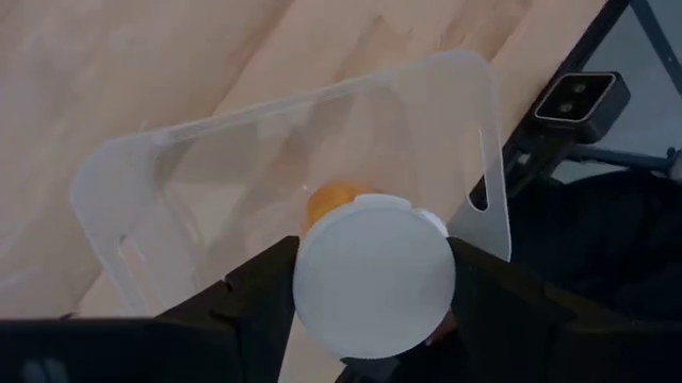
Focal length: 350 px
How much is the width of the white cap?
1: 39.4 centimetres 2: 4.4 centimetres 3: 9.1 centimetres 4: 19.0 centimetres
Answer: 2
Along the viewing direction, how far away is the white cap?
1: 5.6 centimetres 2: 9.8 centimetres
Answer: 2
